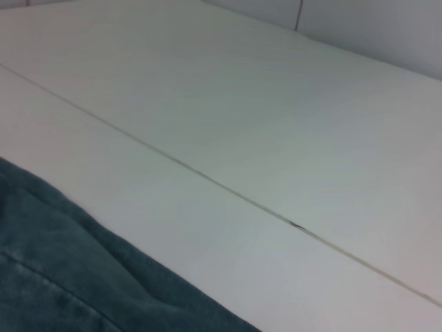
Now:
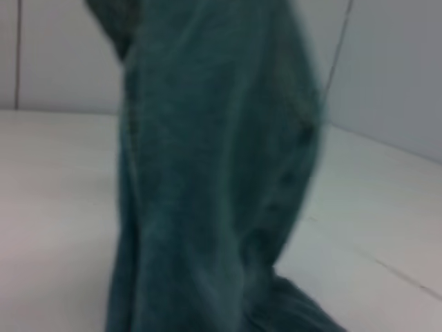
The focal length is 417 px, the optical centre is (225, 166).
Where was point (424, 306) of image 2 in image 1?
[194, 188]
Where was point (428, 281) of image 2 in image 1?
[210, 162]
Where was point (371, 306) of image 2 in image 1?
[141, 200]
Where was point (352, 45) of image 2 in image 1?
out of view
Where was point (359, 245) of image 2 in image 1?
[157, 137]
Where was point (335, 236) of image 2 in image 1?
[135, 132]
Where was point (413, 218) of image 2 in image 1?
[227, 95]
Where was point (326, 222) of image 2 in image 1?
[131, 118]
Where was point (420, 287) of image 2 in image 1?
[200, 169]
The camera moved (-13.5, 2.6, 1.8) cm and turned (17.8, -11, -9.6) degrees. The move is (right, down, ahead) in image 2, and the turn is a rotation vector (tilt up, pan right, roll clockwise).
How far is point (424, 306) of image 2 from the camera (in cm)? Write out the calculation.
In image 1: (194, 188)
Lens distortion: small
Without the rotation = (194, 188) rotated by (-17.8, 11, 9.6) degrees = (260, 326)
Disparity in x = 260 - 424 = -164 px
Pixels from centre = 260 - 225 = 35 px
Depth = (focal length · move right - pixels from centre · move ahead) / disparity = (417 · (-13.5) - 35 · 1.8) / (-164) = (-5629.5 - 63) / (-164) = -5692.5 / (-164) = 34.7 cm
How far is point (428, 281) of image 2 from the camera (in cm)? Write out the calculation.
In image 1: (210, 162)
Lens distortion: small
Without the rotation = (210, 162) rotated by (-17.8, 11, 9.6) degrees = (282, 300)
Disparity in x = 282 - 428 = -146 px
Pixels from centre = 282 - 225 = 57 px
Depth = (focal length · move right - pixels from centre · move ahead) / disparity = (417 · (-13.5) - 57 · 1.8) / (-146) = (-5629.5 - 102.6) / (-146) = -5732.1 / (-146) = 39.3 cm
